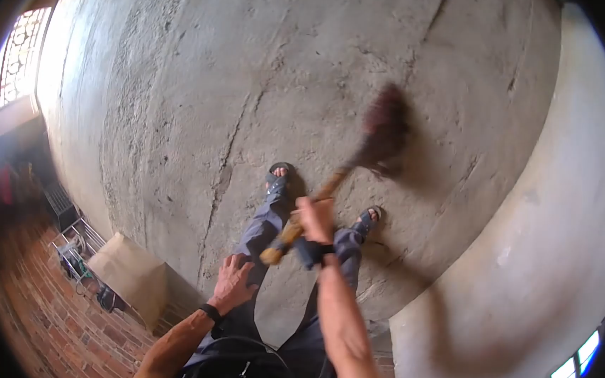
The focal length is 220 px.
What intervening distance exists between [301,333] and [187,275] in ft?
4.07

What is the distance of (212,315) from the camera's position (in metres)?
0.40

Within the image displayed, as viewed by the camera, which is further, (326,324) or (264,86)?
(264,86)

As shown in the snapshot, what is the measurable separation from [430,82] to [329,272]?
0.80 m

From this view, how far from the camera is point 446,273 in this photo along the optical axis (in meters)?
1.03

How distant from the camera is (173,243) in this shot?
124.9 cm

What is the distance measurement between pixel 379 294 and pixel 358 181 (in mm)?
772

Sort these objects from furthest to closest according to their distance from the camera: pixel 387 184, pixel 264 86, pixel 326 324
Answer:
pixel 387 184 > pixel 264 86 > pixel 326 324

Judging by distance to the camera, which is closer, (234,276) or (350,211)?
(234,276)

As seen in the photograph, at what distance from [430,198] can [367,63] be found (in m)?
0.65

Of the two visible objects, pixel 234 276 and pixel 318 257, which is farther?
pixel 234 276

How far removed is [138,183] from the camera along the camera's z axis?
42.25 inches

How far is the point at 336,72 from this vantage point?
736 millimetres

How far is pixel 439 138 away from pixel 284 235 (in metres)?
0.76

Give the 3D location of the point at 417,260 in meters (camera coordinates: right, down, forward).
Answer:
(0.647, 0.398, 1.050)

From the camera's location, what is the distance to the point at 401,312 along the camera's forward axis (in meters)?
1.24

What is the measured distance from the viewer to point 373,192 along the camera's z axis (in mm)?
929

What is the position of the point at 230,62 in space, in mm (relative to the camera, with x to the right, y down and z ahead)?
(-295, -521, 750)

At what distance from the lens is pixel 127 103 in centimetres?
86.5

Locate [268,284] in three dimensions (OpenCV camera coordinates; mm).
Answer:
(-222, 624, 1312)

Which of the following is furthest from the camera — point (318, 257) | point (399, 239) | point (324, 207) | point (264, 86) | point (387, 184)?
point (399, 239)

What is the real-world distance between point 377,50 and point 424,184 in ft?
1.99

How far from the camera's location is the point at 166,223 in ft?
3.87
